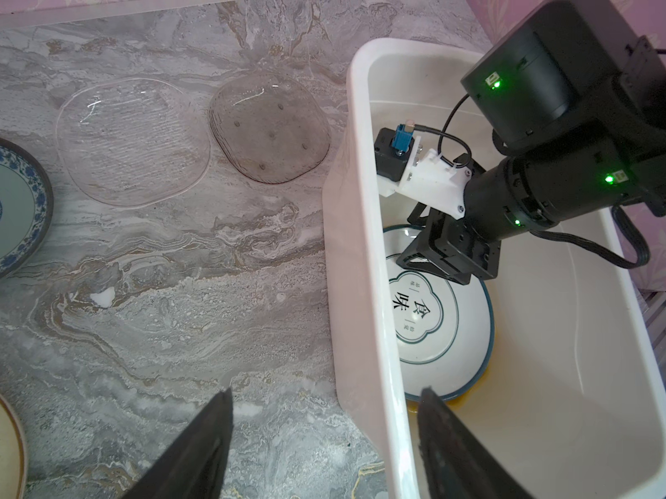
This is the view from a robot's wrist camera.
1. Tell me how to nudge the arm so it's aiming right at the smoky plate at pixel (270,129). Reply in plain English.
Go 74 millimeters to the left and 48 millimeters up.
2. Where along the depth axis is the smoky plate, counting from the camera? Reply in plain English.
Roughly 376 millimeters from the viewpoint.
